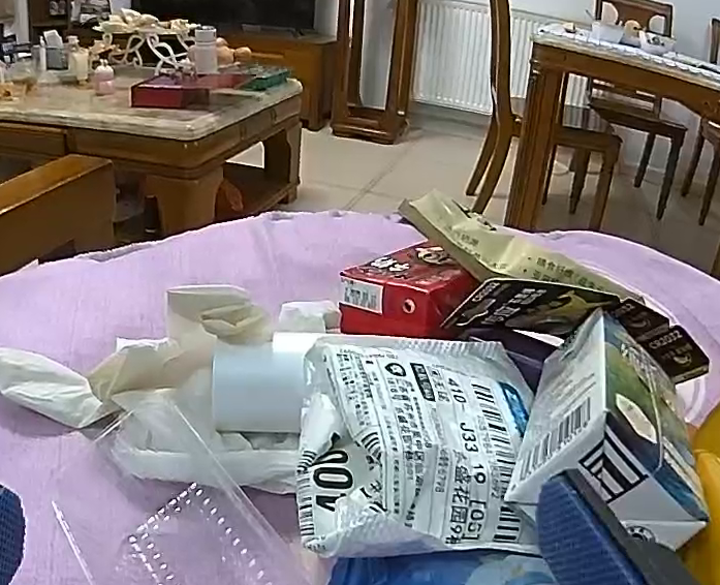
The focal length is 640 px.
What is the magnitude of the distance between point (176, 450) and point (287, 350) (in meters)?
0.057

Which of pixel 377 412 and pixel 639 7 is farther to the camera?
pixel 639 7

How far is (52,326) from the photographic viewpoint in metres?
0.289

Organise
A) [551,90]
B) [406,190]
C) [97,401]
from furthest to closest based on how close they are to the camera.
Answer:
[406,190] → [551,90] → [97,401]

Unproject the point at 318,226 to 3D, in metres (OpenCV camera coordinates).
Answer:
(-0.026, -0.042, 0.403)

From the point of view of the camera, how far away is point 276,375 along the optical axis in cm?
22.7

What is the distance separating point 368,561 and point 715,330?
282 mm

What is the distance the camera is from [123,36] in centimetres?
209.4

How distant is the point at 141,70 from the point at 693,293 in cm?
204.4

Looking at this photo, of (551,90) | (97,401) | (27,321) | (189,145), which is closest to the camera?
(97,401)

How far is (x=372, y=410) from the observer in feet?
0.630

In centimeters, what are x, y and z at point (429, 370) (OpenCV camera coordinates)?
(2.4, 2.6, 21.4)

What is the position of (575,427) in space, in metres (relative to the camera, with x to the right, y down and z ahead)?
(0.060, 0.036, 0.166)

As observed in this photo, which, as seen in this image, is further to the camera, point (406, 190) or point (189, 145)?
point (406, 190)

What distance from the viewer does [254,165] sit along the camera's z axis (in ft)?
7.920

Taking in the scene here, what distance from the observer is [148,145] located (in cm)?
161.1

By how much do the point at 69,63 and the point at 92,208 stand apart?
4.726 feet

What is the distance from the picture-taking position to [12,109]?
1.729m

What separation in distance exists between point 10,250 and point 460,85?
3.050 metres

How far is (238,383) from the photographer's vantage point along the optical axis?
0.227 meters

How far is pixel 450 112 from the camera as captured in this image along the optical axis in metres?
3.512

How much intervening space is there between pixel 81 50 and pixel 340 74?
1501mm

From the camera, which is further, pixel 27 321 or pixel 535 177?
pixel 535 177
